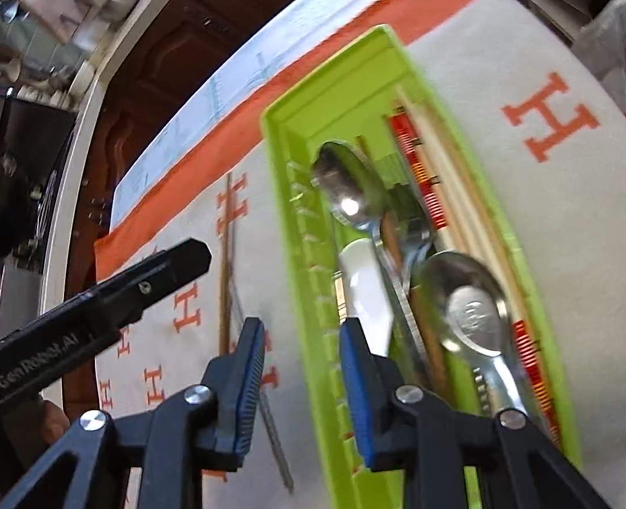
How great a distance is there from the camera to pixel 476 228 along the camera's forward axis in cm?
16.5

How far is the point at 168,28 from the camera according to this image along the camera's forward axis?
65.0 cm

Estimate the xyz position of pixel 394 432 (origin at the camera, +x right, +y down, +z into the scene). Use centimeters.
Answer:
(1.9, 4.1, 7.1)

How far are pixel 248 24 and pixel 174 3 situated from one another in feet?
0.624

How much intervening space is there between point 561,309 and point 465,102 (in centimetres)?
13.4

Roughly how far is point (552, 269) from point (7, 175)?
36.51 inches

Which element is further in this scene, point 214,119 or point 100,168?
point 100,168

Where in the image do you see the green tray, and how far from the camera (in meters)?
[300,208], 0.218 meters

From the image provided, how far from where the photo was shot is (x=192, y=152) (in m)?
0.388

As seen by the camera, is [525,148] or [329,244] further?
[329,244]

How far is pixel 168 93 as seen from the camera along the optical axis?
32.69 inches

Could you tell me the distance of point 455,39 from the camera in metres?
0.197

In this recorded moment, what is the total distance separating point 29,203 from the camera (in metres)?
0.652

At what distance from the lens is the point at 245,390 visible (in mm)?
84

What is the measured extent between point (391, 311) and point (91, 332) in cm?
14.4

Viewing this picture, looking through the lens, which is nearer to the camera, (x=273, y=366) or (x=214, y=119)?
(x=273, y=366)

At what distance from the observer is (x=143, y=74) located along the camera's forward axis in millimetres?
751

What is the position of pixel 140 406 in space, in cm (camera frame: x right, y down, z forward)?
(-19.9, 18.1, 34.7)

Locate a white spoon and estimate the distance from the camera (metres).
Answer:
(366, 283), 0.196 metres
